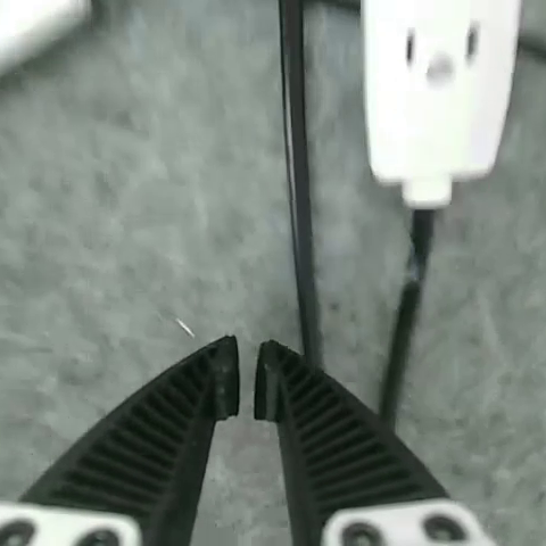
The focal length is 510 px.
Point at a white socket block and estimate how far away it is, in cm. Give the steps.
Position in the image: (441, 91)
Endpoints: (365, 104), (507, 104)
Size in the image = 507 - 365 = 142 px
Physical size ~ 3.2 cm
Depth = focal length * physical size / size in the image = 510 * 3.2 / 142 = 11.5 cm
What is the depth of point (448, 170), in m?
0.118
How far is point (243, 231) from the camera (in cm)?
13.5
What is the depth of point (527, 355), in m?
0.159
